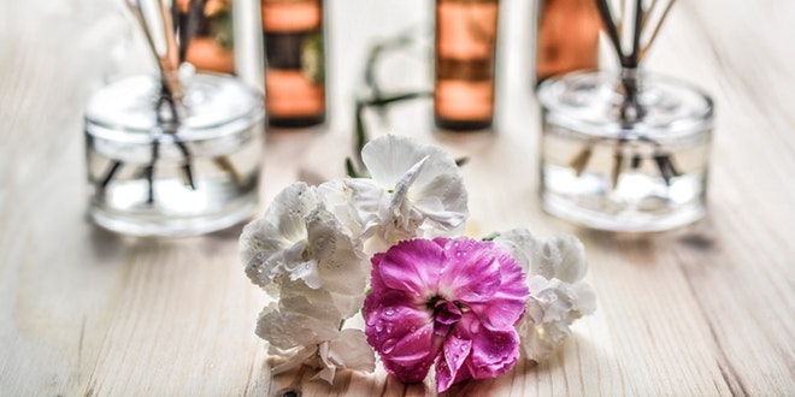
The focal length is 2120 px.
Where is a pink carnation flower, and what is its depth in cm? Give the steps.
Location: (446, 309)
Endpoints: (364, 309), (523, 309)
Size in the image = 523 - 364 = 159 px
Physical size ≈ 5.9 cm
Distance from the camera = focal length × physical size / size in the image = 2120 × 5.9 / 159 = 78.7 cm
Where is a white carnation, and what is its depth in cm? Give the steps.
Location: (549, 288)
Endpoints: (547, 240), (553, 350)
Size in the image = √((553 - 547)² + (350 - 240)²) = 110 px
Physical size ≈ 4.2 cm
Distance from the camera = focal length × physical size / size in the image = 2120 × 4.2 / 110 = 80.9 cm
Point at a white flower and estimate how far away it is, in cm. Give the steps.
Location: (404, 191)
Endpoints: (319, 188), (465, 195)
Size in the image = √((465 - 319)² + (195 - 188)²) = 146 px
Physical size ≈ 5.4 cm
Distance from the camera = focal length × physical size / size in the image = 2120 × 5.4 / 146 = 78.4 cm
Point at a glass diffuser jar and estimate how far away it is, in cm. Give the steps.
Location: (174, 156)
Endpoints: (88, 172), (261, 140)
Size in the image = √((261 - 88)² + (172 - 140)²) = 176 px
Physical size ≈ 7.9 cm
Distance from the camera = focal length × physical size / size in the image = 2120 × 7.9 / 176 = 95.2 cm
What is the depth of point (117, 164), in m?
0.940
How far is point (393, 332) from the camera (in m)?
0.777
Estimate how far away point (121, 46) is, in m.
1.170
